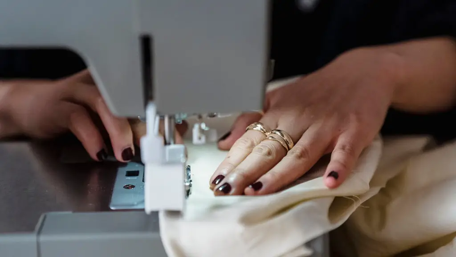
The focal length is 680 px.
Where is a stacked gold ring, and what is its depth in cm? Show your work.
Location: (281, 138)
Edges: (270, 132), (293, 146)
Apparent span = √((293 − 270)² + (146 − 132)²) = 27 px
Real span ≈ 2.0 cm
Depth = focal length × real span ÷ apparent span = 680 × 2.0 ÷ 27 = 50.4 cm
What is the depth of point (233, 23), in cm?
40.0
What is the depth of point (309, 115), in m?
0.537
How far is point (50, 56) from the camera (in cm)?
66.1
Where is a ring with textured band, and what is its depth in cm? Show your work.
Location: (278, 140)
Edges: (268, 135), (290, 148)
Apparent span = √((290 − 268)² + (148 − 135)²) = 26 px
Real span ≈ 1.9 cm
Depth = focal length × real span ÷ apparent span = 680 × 1.9 ÷ 26 = 49.7 cm
